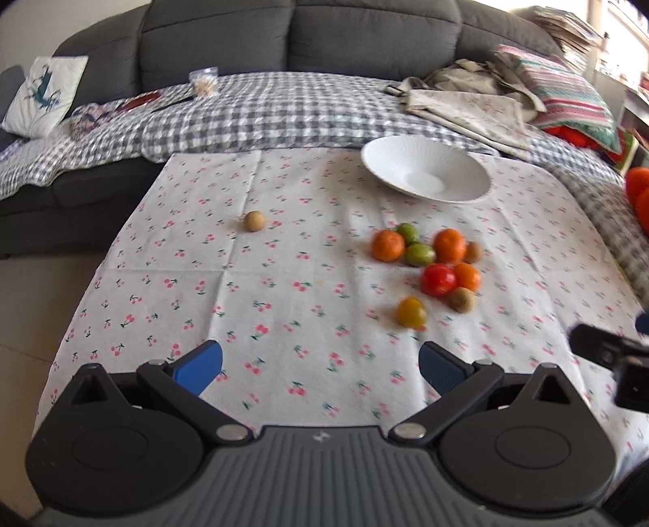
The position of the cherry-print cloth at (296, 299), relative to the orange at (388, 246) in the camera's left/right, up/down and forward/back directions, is 101 mm left, 57 mm down and 19 mm back.
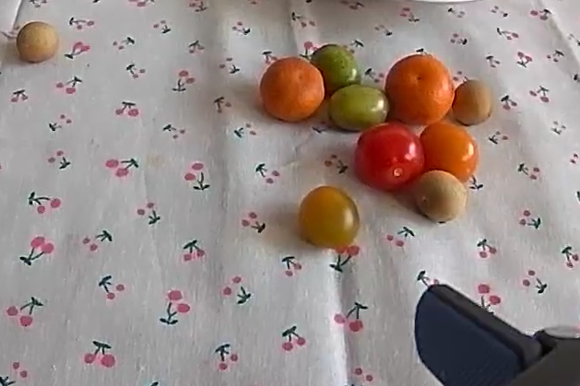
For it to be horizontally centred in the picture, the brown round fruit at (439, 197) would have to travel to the left.
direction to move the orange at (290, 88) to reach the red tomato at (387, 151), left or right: right
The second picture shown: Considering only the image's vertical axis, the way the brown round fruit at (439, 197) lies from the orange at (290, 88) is down.
